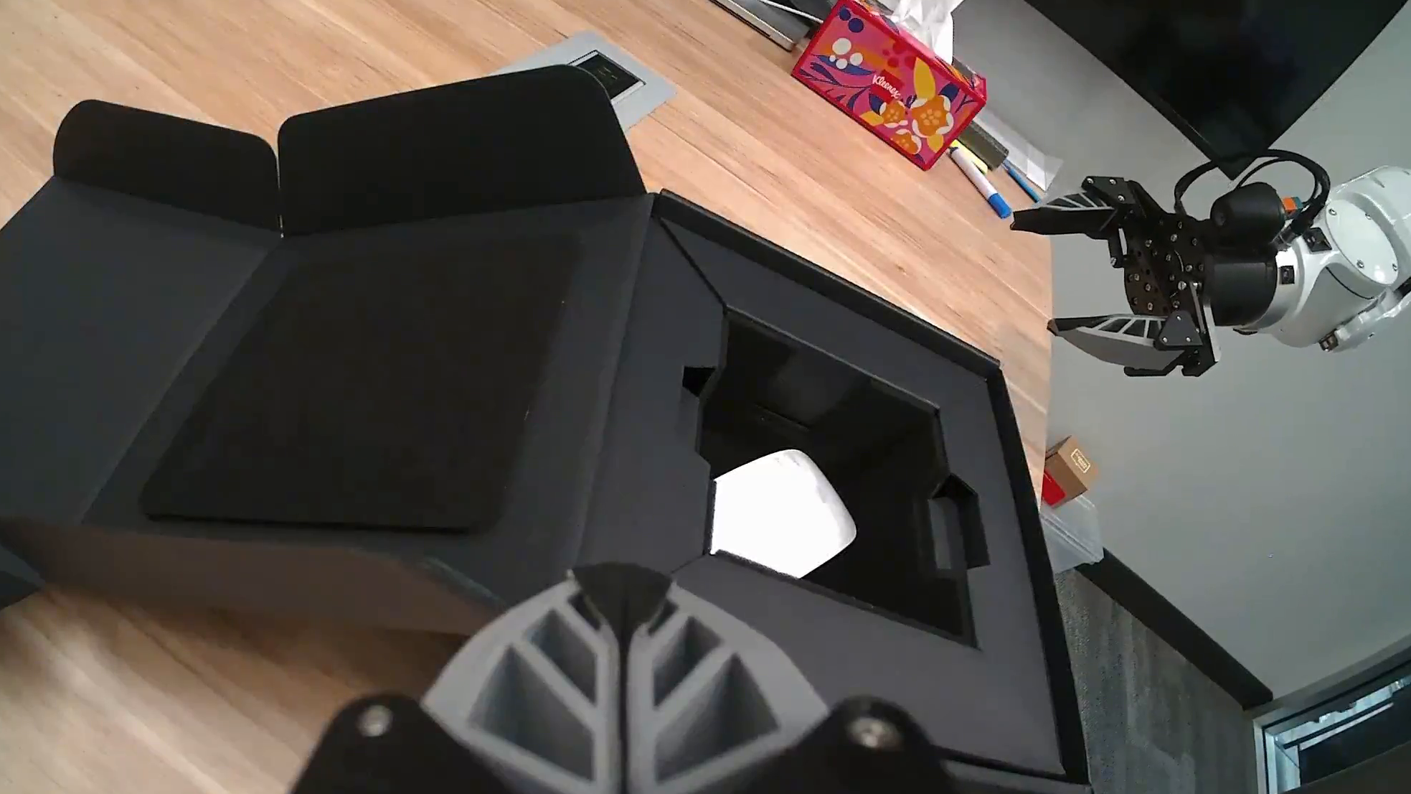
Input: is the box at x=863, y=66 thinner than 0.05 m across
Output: no
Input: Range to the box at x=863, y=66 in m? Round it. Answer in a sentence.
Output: Seen from the camera, the box at x=863, y=66 lies at a depth of 0.86 m.
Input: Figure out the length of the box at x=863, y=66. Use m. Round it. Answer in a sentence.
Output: The true length of the box at x=863, y=66, not its pixel size, is 0.22 m.
